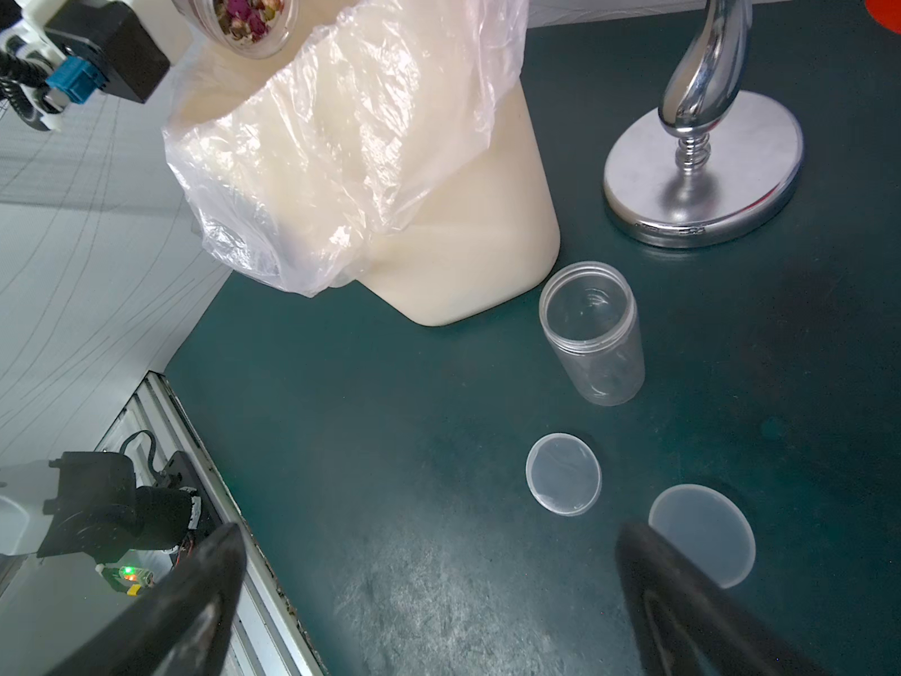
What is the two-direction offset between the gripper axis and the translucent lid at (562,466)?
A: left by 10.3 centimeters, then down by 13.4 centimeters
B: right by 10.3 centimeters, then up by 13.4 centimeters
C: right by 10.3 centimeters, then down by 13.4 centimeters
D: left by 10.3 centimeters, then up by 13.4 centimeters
C: right by 10.3 centimeters, then down by 13.4 centimeters
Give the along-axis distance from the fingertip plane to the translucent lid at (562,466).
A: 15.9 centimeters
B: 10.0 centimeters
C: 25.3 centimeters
A: 15.9 centimeters
